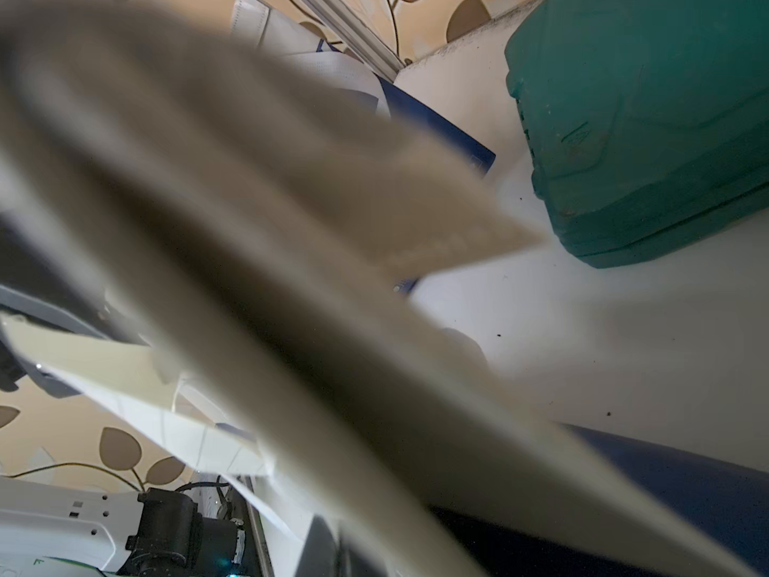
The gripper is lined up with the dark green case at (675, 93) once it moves 7.1 inches to the right and 3.8 inches up.
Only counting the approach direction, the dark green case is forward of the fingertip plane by 6.2 inches.
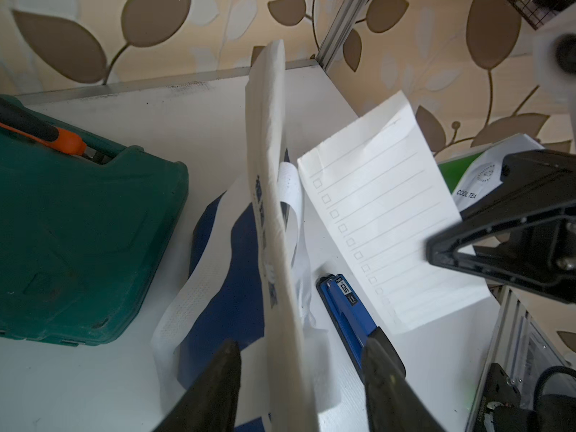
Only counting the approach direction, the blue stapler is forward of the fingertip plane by 6.5 inches.
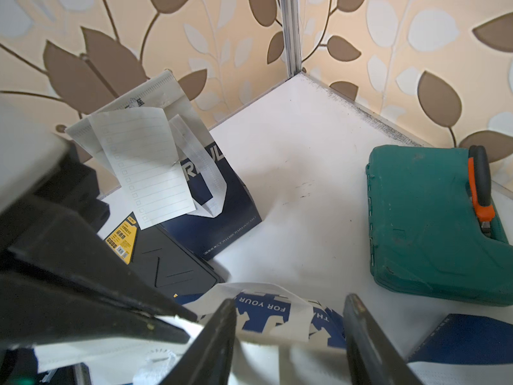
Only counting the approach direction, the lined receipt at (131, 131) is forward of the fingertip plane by 6.6 inches.
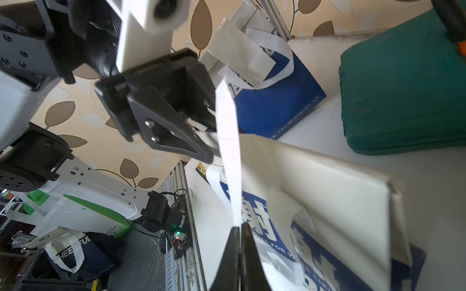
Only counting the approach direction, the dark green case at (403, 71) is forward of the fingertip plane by 8.8 inches.
